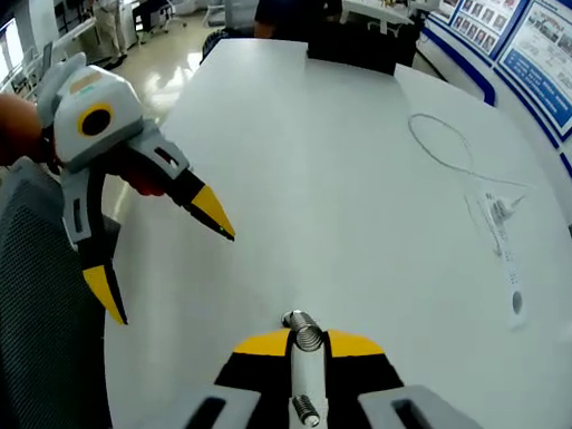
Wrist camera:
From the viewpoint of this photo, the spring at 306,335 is 4.6 inches away.
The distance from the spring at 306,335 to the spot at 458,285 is 10.0 inches.
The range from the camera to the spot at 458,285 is 9.5 inches.
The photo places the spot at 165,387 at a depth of 6.5 inches.
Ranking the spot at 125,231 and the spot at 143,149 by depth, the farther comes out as the spot at 125,231.
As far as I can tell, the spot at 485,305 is 8.9 inches from the camera.
